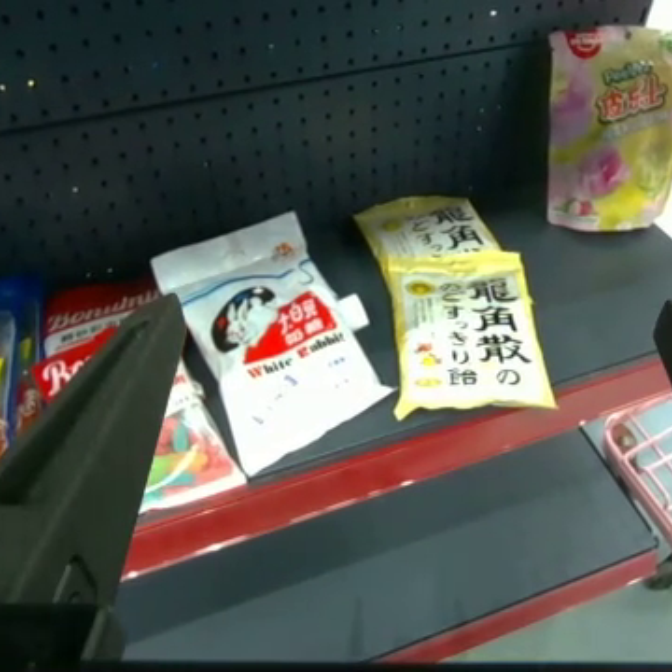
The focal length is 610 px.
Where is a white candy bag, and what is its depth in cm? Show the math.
Position in the image: (269, 327)
Endpoints: (209, 363), (335, 295)
Size in the image = √((335 − 209)² + (363 − 295)²) = 143 px
True size ≈ 12.5 cm
Distance = focal length × true size / size in the image = 610 × 12.5 / 143 = 53.3 cm
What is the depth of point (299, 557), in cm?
83.3
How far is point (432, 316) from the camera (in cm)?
55.5
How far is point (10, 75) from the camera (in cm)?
47.8
